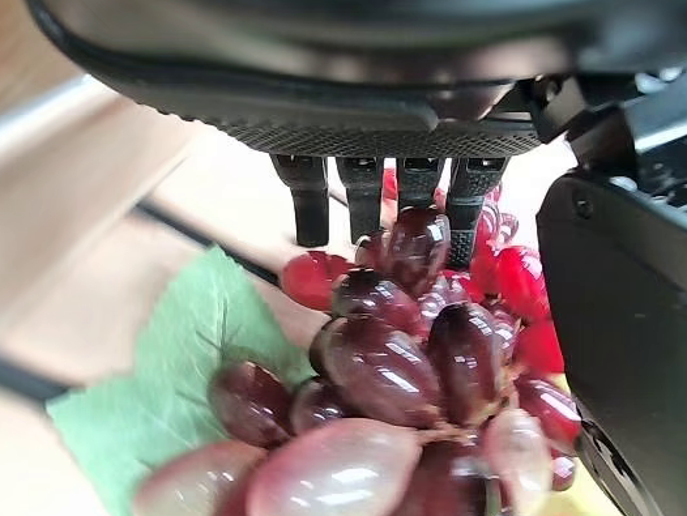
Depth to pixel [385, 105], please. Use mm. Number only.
57
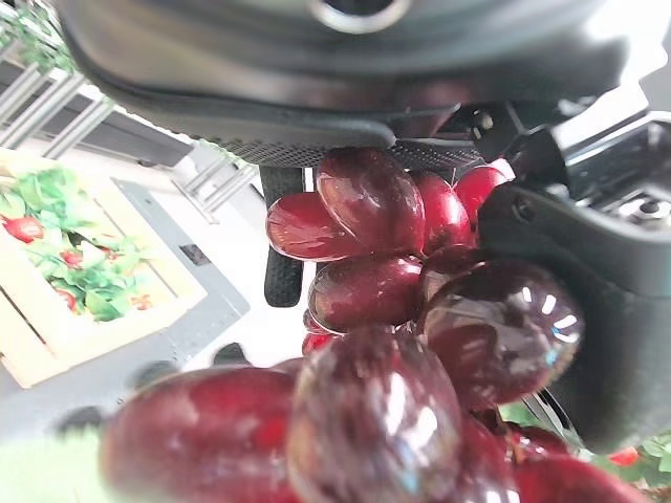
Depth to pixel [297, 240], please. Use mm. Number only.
90
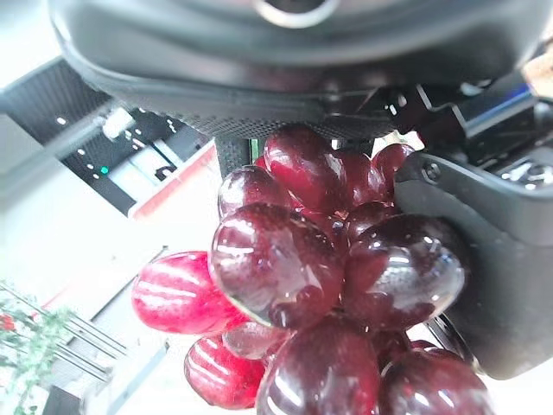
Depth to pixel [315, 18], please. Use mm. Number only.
41
